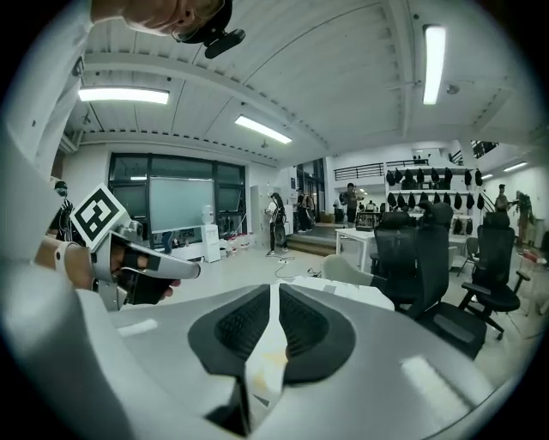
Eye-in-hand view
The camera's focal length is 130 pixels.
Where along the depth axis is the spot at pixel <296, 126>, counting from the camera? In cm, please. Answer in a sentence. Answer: Along the camera's viewing axis, the spot at pixel <296, 126> is 214.5 cm out.
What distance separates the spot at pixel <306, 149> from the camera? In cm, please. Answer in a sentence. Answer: From the lens, the spot at pixel <306, 149> is about 346.8 cm away.
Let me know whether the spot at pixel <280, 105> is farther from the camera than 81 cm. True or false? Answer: true
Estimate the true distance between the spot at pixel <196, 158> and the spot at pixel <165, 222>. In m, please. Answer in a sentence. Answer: Going straight from the spot at pixel <196, 158> to the spot at pixel <165, 222> covers 1.841 m.
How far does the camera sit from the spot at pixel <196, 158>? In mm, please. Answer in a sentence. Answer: The spot at pixel <196, 158> has a depth from the camera of 3024 mm.
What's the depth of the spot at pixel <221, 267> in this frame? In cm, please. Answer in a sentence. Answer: The z-distance from the camera to the spot at pixel <221, 267> is 249.2 cm.
